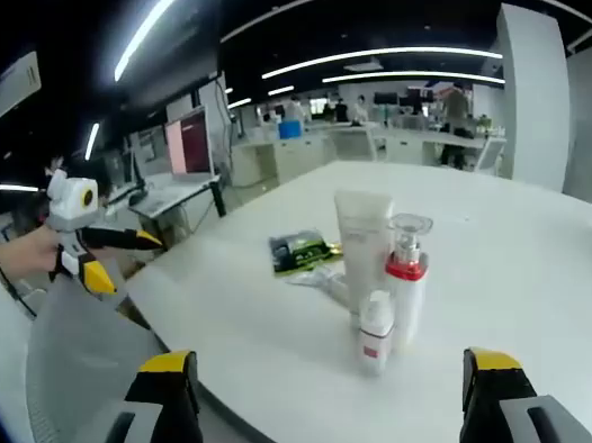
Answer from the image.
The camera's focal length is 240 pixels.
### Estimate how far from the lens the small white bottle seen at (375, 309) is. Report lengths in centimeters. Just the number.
19.7

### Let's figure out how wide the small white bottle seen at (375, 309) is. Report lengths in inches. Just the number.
1.2

